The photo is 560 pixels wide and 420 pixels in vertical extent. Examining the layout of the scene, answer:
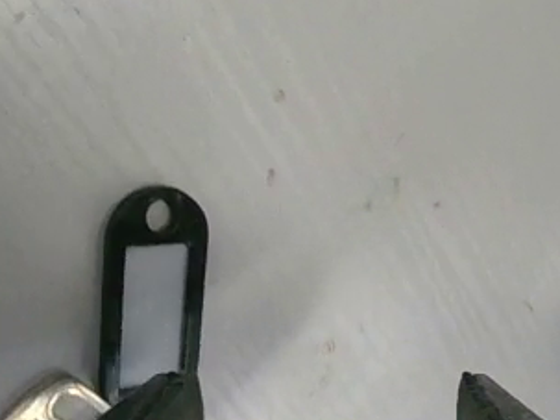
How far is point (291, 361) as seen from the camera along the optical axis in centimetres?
18.8

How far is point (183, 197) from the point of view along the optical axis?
0.16 metres

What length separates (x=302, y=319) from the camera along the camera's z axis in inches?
7.34

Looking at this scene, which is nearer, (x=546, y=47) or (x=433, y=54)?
(x=433, y=54)

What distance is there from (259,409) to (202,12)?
90mm

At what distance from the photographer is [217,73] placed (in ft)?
0.52

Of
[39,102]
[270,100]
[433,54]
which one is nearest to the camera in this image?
[39,102]

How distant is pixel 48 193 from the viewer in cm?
14.7

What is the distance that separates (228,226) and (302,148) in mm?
23

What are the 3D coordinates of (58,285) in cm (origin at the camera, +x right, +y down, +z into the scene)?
(-4.1, 1.4, 15.2)

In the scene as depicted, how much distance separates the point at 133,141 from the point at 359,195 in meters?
0.06

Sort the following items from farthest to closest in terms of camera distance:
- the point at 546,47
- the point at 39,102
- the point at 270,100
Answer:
the point at 546,47
the point at 270,100
the point at 39,102

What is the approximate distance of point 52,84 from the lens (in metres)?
0.14

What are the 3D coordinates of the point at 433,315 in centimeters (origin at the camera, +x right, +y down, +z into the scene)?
(4.1, 2.8, 21.0)

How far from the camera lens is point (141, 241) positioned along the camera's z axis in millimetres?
158

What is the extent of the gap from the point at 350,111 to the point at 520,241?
74mm

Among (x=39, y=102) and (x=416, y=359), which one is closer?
(x=39, y=102)

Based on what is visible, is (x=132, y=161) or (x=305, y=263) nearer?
(x=132, y=161)

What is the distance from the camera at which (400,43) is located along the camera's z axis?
182 mm

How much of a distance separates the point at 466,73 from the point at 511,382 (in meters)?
0.10

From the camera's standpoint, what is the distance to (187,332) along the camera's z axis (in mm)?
169

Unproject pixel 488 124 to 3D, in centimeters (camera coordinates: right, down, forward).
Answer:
(5.3, -2.1, 20.4)

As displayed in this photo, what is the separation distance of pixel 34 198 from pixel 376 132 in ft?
0.25
